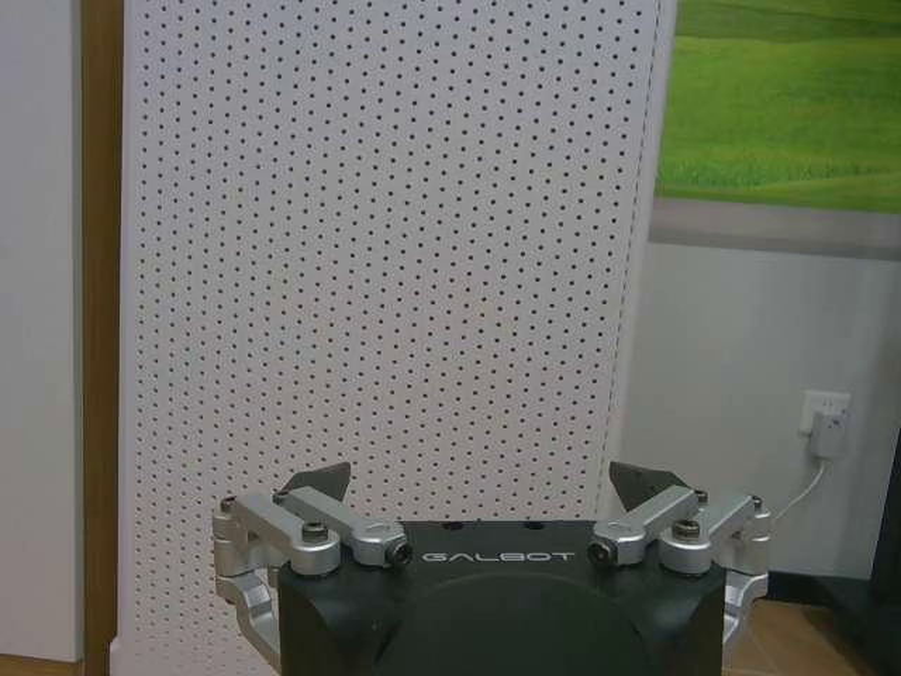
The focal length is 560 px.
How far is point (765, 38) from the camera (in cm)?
97.3
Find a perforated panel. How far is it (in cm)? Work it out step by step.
Location: (379, 280)
Endpoints: (123, 338), (622, 338)
Size in the image = 622 - 123 = 499 px
Actual size: about 51.9 cm
Distance = focal length * actual size / size in the image = 560 * 51.9 / 499 = 58.2 cm
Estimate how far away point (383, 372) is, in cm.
56.8
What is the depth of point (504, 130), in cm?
52.9
